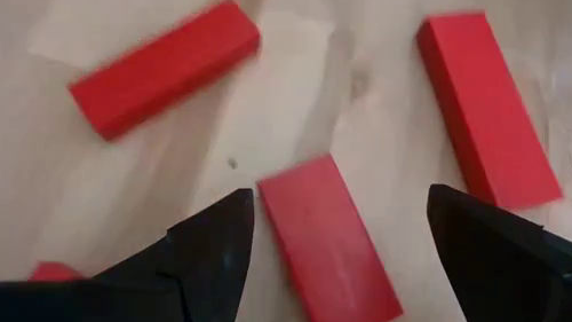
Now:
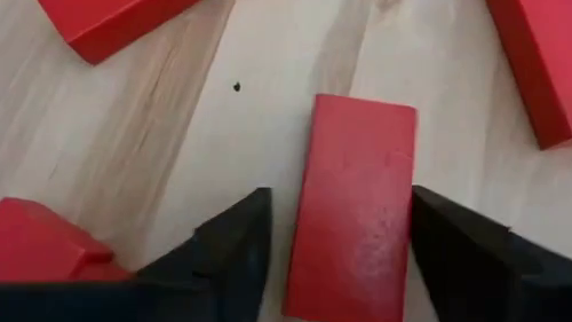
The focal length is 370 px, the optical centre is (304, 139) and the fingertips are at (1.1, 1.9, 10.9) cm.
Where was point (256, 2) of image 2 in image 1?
[250, 89]
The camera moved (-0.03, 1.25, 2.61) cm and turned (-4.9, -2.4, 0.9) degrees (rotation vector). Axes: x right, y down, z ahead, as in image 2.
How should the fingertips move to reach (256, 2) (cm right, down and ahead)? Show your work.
In image 1: (250, 89)
Lens distortion: small
Corrected for the turn = (250, 89) rotated by (4.9, 2.4, -0.9) degrees = (264, 57)
Disparity in y = 57 - 2 = 55 px
Pixels from centre = 57 - 139 = -82 px
Depth = (focal length × move down - pixels from centre × move ahead) / disparity = (370 × 1.25 - (-82) × 2.61) / 55 = (462.5 - (-214.02)) / 55 = 676.52 / 55 = 12.3 cm
Right of the camera = (x - centre x) × depth / focal length = (256 - 304) × 12.3 / 370 = -1.6 cm
Down from the camera = (y - centre y) × depth / focal length = (2 - 139) × 12.3 / 370 = -4.6 cm
Offset = (right, down, depth) - fingertips = (-1.6, -4.6, 12.3) - (1.1, 1.9, 10.9) = (-2.7, -6.5, 1.4) cm
Between the fingers? no
